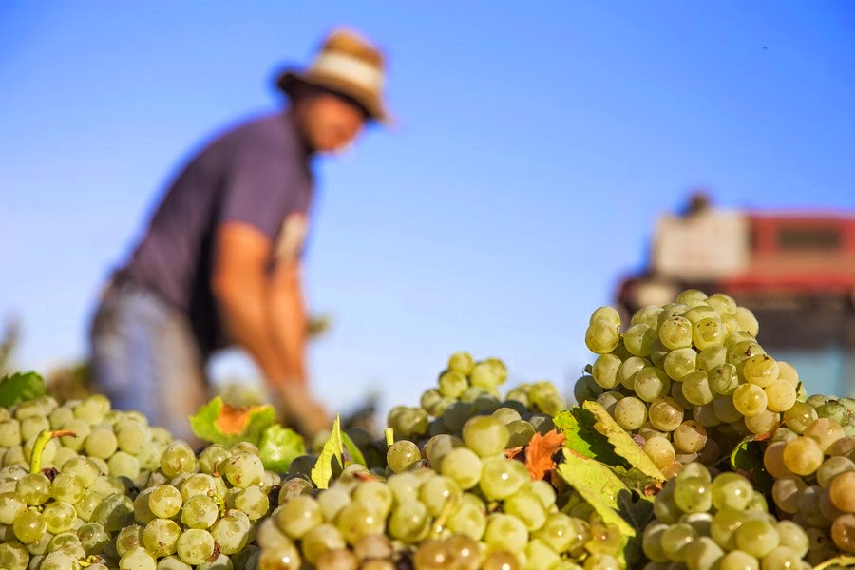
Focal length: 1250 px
Tell me if the blurred man at x=234, y=253 would slide into a 20 cm opening without touching the sides.
=> No
Distance, the straw hat at x=346, y=71 to the dark t-shirt at x=214, y=199?
=> Roughly 60 cm.
